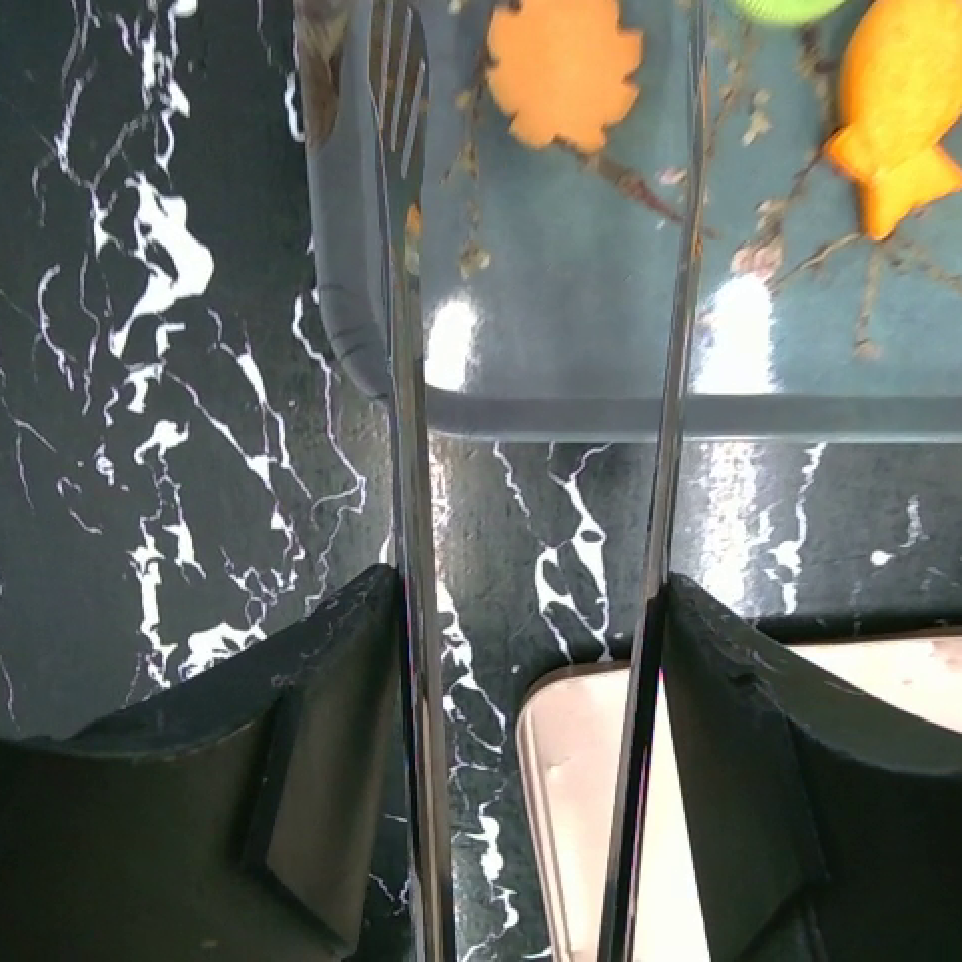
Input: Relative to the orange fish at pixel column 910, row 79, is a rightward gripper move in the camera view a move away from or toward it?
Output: toward
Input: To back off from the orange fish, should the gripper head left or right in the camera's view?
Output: left
